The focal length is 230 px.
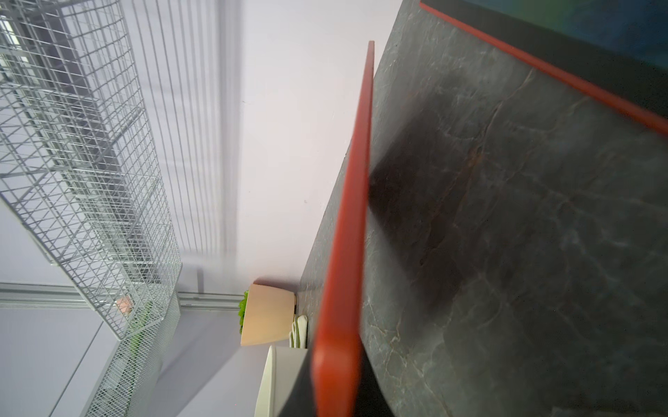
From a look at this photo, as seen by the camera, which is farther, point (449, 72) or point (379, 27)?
point (379, 27)

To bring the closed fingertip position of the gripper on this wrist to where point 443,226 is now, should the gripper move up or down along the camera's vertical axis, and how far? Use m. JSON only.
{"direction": "up", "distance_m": 0.037}

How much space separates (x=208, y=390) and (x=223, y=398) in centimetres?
3.8

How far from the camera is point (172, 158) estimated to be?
0.371 metres

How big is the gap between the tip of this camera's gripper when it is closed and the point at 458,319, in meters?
0.069

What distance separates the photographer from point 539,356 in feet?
0.280

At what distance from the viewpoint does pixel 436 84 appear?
0.167 metres

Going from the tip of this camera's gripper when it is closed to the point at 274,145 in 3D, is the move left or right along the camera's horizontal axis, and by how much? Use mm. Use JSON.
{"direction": "left", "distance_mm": 96}

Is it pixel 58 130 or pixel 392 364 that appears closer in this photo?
pixel 392 364

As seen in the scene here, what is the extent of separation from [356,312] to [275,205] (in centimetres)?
39.5

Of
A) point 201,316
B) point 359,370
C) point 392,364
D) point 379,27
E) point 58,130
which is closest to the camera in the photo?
point 359,370

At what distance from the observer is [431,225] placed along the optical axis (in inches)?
5.92

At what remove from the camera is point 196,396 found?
523mm

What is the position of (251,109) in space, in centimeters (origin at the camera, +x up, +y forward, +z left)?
(12.3, 32.8, 11.8)

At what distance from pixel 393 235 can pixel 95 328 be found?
73.4 cm

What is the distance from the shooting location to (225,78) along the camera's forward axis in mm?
302

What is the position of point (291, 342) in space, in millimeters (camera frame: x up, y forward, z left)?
(-283, 509, 96)

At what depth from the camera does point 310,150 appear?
1.214 ft

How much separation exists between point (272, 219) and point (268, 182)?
8.7 cm

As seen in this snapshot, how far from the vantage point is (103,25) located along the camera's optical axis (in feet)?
0.836

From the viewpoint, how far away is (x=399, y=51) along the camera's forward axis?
0.230 metres

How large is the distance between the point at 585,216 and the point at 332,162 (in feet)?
1.068

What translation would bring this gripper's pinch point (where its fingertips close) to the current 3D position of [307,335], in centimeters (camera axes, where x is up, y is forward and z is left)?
(-17.8, 33.9, 5.3)

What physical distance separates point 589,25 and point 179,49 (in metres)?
0.359

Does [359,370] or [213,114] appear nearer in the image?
[359,370]

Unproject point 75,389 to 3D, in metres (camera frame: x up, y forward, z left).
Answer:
(-0.351, 0.472, 0.525)

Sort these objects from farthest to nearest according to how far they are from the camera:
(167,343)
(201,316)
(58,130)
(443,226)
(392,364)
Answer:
(201,316) > (167,343) > (58,130) > (392,364) > (443,226)
